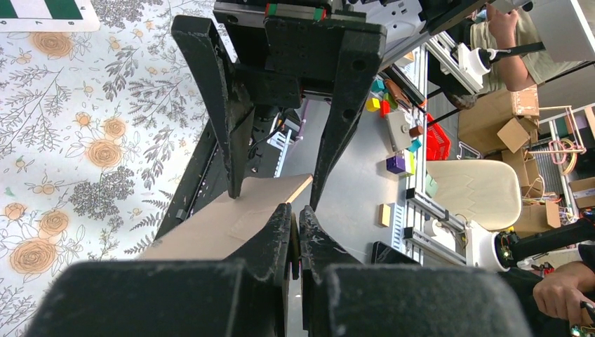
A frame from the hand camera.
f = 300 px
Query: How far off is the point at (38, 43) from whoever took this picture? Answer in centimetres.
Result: 40.9 cm.
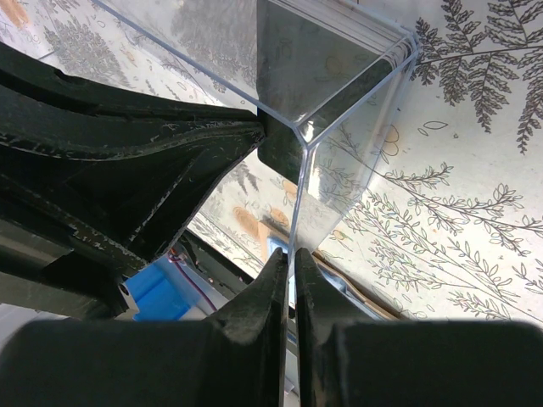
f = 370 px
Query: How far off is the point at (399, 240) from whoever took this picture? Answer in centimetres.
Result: 19.2 cm.
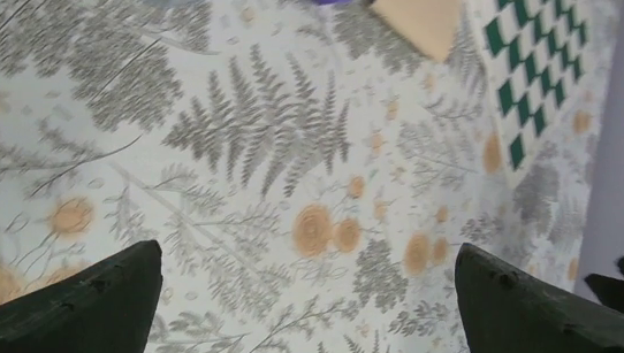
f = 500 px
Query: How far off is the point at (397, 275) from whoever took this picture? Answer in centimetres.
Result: 45.3 cm.
